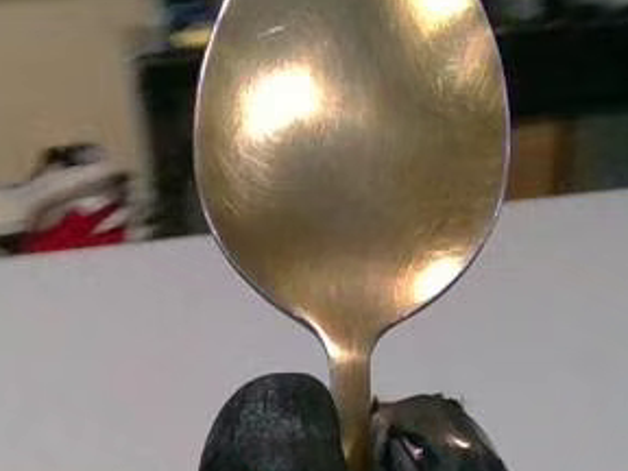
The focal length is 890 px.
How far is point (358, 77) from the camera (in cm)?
11.6
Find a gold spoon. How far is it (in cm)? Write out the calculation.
Pixel: (349, 142)
Opposite edges: (197, 100), (482, 241)
Size in pixels = sqrt((482 - 197)**2 + (241 - 100)**2) = 318 px
True size ~ 4.2 cm
Depth = focal length * true size / size in pixels = 890 * 4.2 / 318 = 11.8 cm
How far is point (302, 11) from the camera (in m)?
0.117
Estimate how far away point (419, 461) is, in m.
0.079
